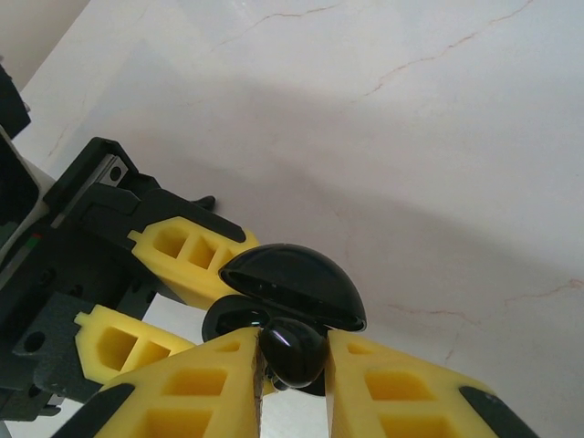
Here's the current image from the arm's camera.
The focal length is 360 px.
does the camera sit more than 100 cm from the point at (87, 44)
No.

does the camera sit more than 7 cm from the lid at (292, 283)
Yes.

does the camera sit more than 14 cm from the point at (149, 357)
No.

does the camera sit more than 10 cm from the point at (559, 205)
Yes.

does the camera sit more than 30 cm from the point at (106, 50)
Yes.

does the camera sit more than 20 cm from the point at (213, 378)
No.

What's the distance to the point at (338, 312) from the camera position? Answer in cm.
10.1

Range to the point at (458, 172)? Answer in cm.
20.0

